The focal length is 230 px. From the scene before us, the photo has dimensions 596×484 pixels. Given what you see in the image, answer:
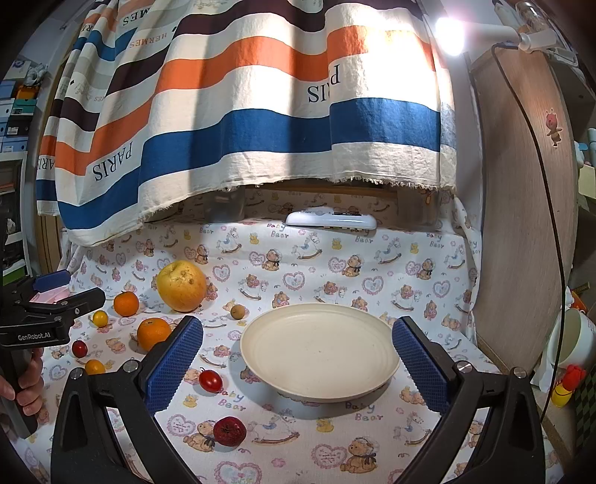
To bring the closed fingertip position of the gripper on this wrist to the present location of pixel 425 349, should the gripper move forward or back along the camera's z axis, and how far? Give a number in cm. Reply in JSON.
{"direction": "back", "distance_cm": 5.5}

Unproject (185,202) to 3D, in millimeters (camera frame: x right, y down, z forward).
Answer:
(-268, -116, 489)

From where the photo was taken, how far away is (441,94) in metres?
0.217

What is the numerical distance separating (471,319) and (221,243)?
45.3cm

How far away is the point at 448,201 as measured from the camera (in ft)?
1.181

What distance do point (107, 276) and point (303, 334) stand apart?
18.78 inches

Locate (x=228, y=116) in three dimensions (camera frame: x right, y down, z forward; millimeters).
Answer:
(-98, -188, 268)

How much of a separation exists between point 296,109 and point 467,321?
0.466 meters

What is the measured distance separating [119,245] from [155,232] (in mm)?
120

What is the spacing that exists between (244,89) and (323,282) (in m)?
0.321

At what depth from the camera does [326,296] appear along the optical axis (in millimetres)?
374

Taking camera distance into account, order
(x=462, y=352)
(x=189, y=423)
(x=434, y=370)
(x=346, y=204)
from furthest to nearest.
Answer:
(x=346, y=204), (x=462, y=352), (x=189, y=423), (x=434, y=370)

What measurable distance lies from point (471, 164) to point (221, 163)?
432 mm

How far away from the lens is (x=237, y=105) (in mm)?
261

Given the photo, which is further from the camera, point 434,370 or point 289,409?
point 289,409

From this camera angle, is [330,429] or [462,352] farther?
[462,352]

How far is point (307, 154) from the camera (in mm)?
371

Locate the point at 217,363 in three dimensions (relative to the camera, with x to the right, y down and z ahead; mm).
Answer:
(-98, 135, 240)

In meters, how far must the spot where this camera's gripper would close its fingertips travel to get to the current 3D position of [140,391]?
0.095

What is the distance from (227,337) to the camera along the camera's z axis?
11.65 inches

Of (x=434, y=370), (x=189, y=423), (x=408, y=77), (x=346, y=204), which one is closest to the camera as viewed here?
(x=434, y=370)

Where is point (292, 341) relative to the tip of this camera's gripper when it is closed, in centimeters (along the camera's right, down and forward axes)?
(-0.9, 8.2, 15.5)

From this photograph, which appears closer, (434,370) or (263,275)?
(434,370)

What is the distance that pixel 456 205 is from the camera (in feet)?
1.098

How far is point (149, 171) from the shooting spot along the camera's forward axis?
26.4 centimetres

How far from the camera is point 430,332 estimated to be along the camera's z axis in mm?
329

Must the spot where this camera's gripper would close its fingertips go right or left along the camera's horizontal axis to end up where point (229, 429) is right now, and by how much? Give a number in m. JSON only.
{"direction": "left", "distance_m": 0.055}
